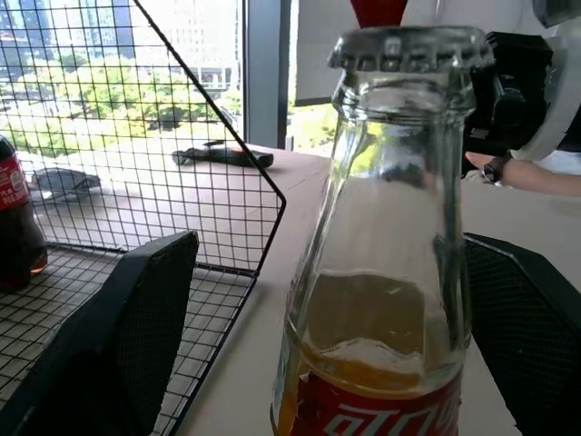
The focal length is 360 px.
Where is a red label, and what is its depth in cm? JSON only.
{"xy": [373, 413], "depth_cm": 8.4}
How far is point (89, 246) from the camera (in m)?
0.34
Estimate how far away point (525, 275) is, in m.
0.07
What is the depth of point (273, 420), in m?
0.11
